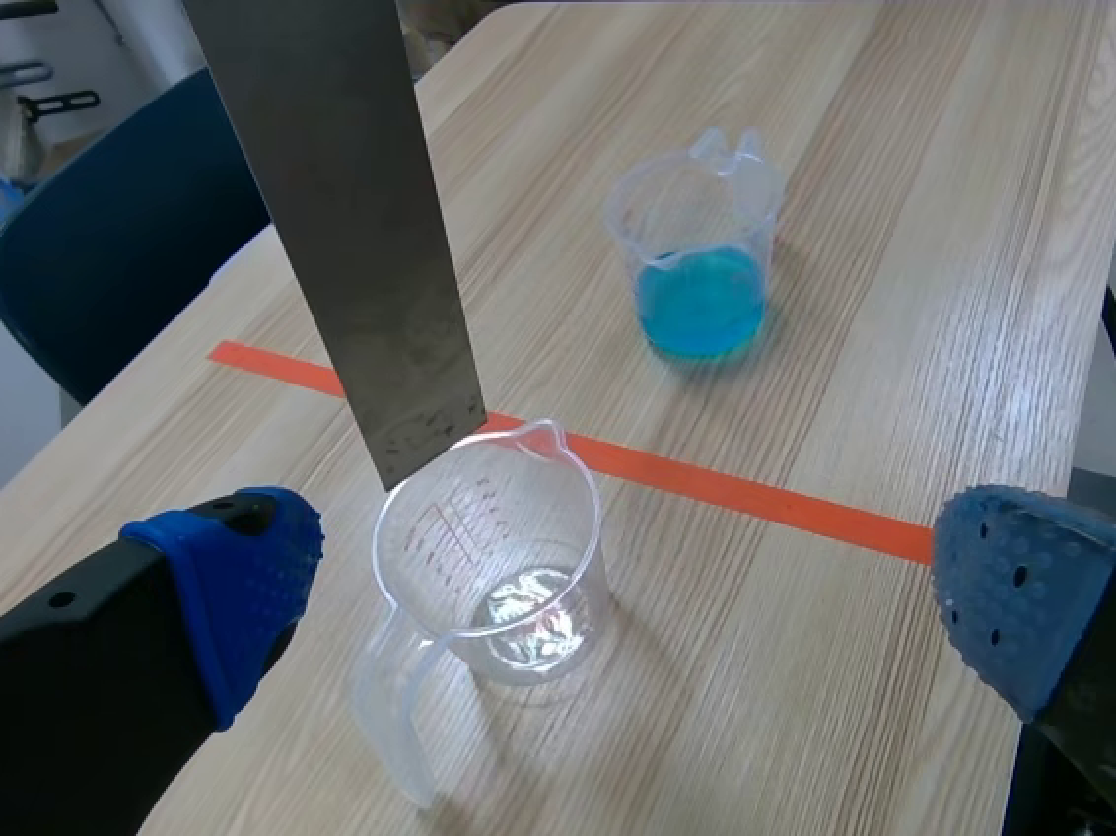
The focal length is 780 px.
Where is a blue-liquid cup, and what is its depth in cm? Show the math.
Pixel: (693, 211)
Endpoints: (677, 153), (744, 346)
Apparent size = sqrt((744 - 677)^2 + (346 - 153)^2) = 204 px
Real size ≈ 11.6 cm
Depth = focal length * real size / apparent size = 780 * 11.6 / 204 = 44.4 cm
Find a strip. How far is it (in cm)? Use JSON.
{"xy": [785, 507], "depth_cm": 38.3}
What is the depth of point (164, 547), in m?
0.086
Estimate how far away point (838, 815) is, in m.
0.297
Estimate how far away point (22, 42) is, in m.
1.973
